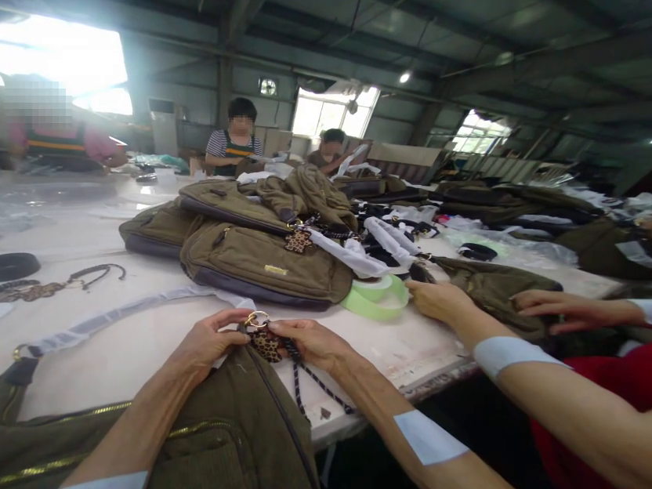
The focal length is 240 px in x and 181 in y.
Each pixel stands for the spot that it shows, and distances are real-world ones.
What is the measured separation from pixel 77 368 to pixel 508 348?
0.56m

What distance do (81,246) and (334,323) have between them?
65.0cm

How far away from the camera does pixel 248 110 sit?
1632 millimetres

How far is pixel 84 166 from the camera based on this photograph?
1065 millimetres

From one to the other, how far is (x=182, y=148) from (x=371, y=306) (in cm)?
755.6

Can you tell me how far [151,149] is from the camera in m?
5.50

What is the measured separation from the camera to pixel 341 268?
0.51m

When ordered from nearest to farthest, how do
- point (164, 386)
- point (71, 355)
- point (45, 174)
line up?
point (164, 386), point (71, 355), point (45, 174)

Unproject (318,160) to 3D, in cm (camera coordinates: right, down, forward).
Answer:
(-8.9, -95.4, 220.8)

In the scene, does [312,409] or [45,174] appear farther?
[45,174]

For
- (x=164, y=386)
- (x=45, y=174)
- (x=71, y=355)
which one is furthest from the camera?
(x=45, y=174)

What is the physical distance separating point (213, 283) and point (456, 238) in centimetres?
95.0

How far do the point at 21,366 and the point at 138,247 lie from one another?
345 mm

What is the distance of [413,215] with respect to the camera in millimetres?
1201

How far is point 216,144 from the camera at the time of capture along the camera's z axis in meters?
1.64

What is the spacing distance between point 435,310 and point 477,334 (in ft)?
0.24

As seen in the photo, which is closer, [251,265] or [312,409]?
[312,409]

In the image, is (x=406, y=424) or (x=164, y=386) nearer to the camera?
(x=164, y=386)

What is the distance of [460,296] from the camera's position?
0.50 metres

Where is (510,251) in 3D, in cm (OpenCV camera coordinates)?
(60.4, 3.9, 102.4)

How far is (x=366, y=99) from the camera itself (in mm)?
7338

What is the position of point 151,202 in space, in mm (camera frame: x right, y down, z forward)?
(-742, -243, 912)

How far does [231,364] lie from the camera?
0.898 feet
